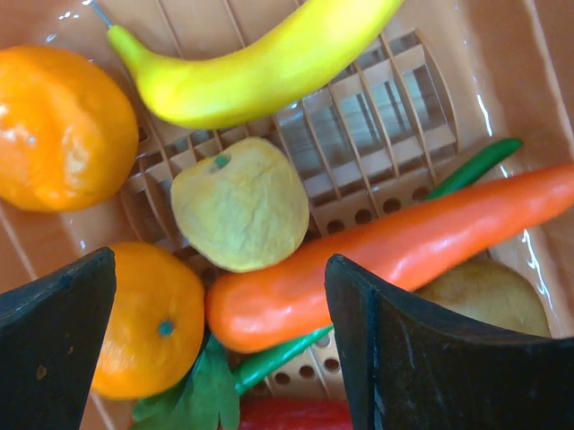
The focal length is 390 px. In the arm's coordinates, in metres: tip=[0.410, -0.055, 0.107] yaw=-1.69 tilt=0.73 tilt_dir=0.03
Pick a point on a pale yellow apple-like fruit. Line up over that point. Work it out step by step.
Pale yellow apple-like fruit: pixel (239, 215)
Spot straight below the gripper: (225, 249)
Error right in the picture ≈ 0.006 m
Error up in the picture ≈ 0.015 m
Picture right, in the arm's axes = (cos(yaw), sin(yaw)) = (cos(-1.69), sin(-1.69)) = (-0.119, -0.993)
Picture up, in the arm's axes = (-sin(yaw), cos(yaw)) = (0.993, -0.119)
Move = error right × picture right + error up × picture up = 0.006 × (-0.119, -0.993) + 0.015 × (0.993, -0.119) = (0.014, -0.008) m
Target = tip + move = (0.410, -0.055) + (0.014, -0.008) = (0.424, -0.063) m
Distance to move = √(0.014² + (-0.008)²) = 0.016 m
Lined up already (within 0.02 m)? 0.016 < 0.02, so yes
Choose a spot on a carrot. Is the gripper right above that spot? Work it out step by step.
Carrot: pixel (396, 251)
Spot straight below the gripper: (225, 249)
Error right in the picture ≈ 0.072 m
Error up in the picture ≈ -0.001 m
Picture right, in the arm's axes = (cos(yaw), sin(yaw)) = (cos(-1.69), sin(-1.69)) = (-0.119, -0.993)
Picture up, in the arm's axes = (-sin(yaw), cos(yaw)) = (0.993, -0.119)
Move = error right × picture right + error up × picture up = 0.072 × (-0.119, -0.993) + (-0.001) × (0.993, -0.119) = (-0.010, -0.071) m
Target = tip + move = (0.410, -0.055) + (-0.010, -0.071) = (0.400, -0.126) m
Distance to move = √((-0.010)² + (-0.071)²) = 0.072 m
Lined up (within 0.02 m)? 0.072 ≥ 0.02, so no
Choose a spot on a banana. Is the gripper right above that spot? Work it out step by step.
Banana: pixel (262, 63)
Spot straight below the gripper: (225, 249)
Error right in the picture ≈ 0.015 m
Error up in the picture ≈ 0.078 m
Picture right, in the arm's axes = (cos(yaw), sin(yaw)) = (cos(-1.69), sin(-1.69)) = (-0.119, -0.993)
Picture up, in the arm's axes = (-sin(yaw), cos(yaw)) = (0.993, -0.119)
Move = error right × picture right + error up × picture up = 0.015 × (-0.119, -0.993) + 0.078 × (0.993, -0.119) = (0.076, -0.024) m
Target = tip + move = (0.410, -0.055) + (0.076, -0.024) = (0.486, -0.079) m
Distance to move = √(0.076² + (-0.024)²) = 0.080 m
Lined up (within 0.02 m)? 0.080 ≥ 0.02, so no
